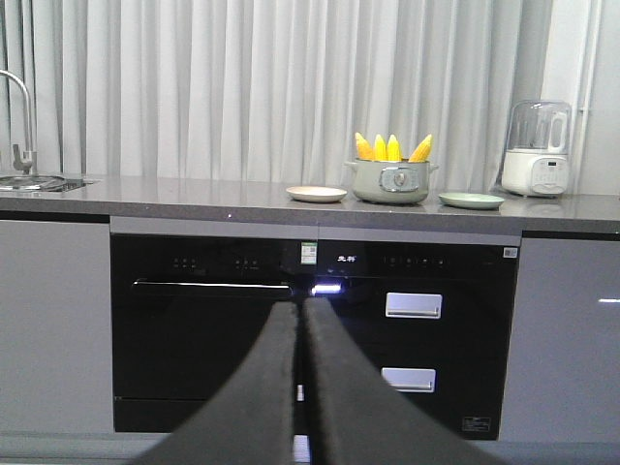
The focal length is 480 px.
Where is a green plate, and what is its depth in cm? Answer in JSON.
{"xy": [472, 201], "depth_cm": 144.3}
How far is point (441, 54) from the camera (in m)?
1.907
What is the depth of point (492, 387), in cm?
147.6
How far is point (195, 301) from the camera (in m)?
1.382
